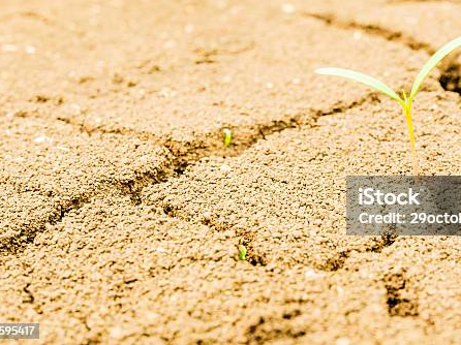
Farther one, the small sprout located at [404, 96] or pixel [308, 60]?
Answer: pixel [308, 60]
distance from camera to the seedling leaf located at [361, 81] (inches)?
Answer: 12.1 inches
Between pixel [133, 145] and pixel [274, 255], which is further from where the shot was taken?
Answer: pixel [133, 145]
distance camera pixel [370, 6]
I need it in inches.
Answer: 17.9 inches
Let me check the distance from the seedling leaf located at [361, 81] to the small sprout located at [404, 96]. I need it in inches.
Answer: 0.8 inches
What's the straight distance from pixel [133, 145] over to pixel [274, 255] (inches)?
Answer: 2.9 inches
